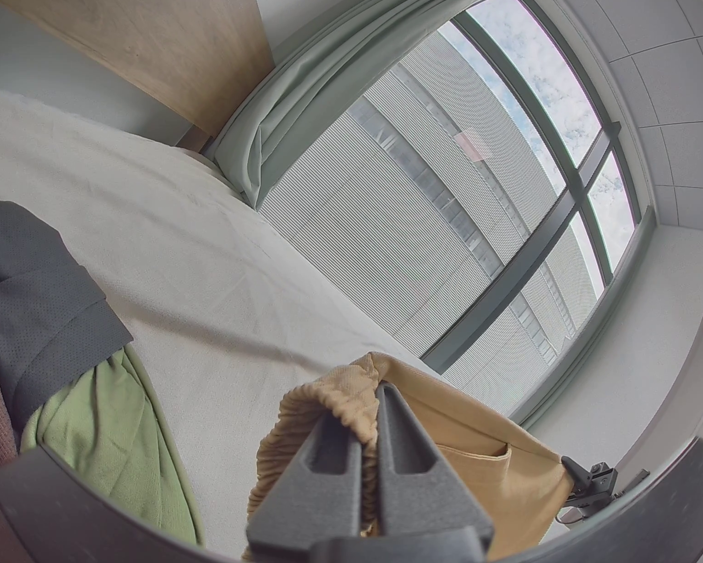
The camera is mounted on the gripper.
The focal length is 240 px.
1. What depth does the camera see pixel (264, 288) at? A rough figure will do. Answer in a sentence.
The camera is 46 cm from pixel (264, 288).
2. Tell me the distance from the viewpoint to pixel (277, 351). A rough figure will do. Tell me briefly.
Around 33 cm.
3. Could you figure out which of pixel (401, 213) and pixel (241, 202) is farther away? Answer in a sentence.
Pixel (401, 213) lies farther out.
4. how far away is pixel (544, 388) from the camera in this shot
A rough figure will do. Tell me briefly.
Somewhere near 141 cm.
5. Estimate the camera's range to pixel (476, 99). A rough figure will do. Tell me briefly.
99 cm, roughly.
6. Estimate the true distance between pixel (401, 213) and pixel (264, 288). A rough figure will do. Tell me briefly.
~84 cm
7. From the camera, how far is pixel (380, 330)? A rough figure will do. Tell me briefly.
107 cm from the camera.
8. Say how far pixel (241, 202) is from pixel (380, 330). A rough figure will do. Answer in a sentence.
It's about 79 cm.
